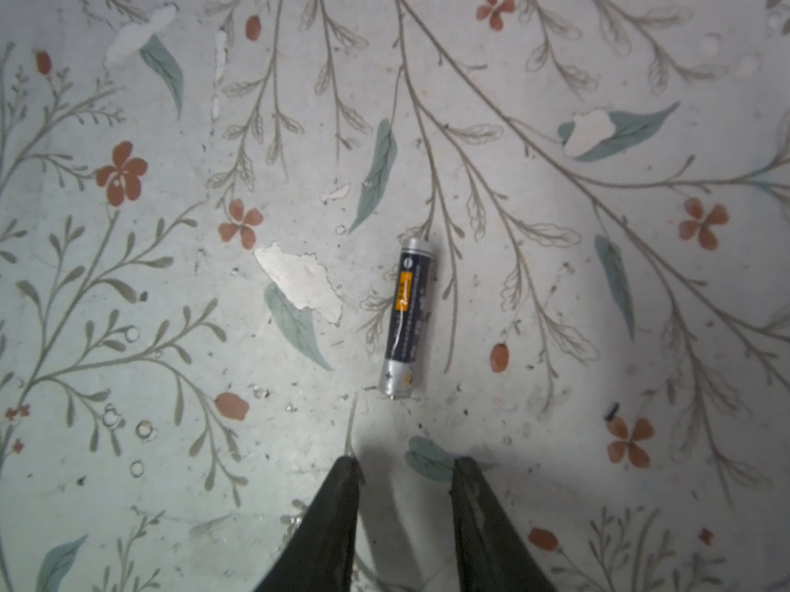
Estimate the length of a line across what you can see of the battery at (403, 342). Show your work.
Actual size ~ 4.6 cm
Edges: (394, 398), (420, 239)
Apparent size = sqrt((420 - 394)**2 + (398 - 239)**2) = 161 px
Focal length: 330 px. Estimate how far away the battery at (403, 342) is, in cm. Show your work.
Distance = focal length * actual size / apparent size = 330 * 4.6 / 161 = 9.4 cm
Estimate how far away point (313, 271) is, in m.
0.105
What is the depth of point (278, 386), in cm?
10.4
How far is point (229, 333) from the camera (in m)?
0.107
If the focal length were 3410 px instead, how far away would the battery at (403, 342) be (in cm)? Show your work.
Distance = focal length * actual size / apparent size = 3410 * 4.6 / 161 = 97.4 cm
